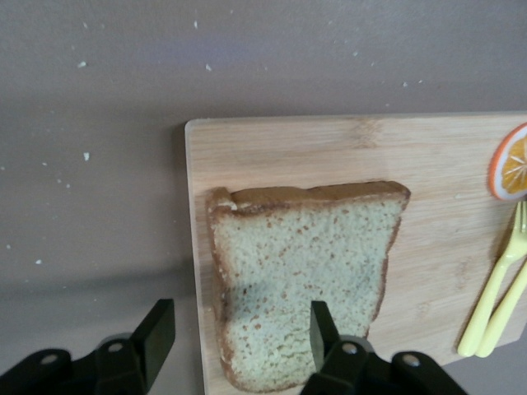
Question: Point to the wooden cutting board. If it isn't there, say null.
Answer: [329, 148]

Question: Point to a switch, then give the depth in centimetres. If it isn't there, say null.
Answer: null

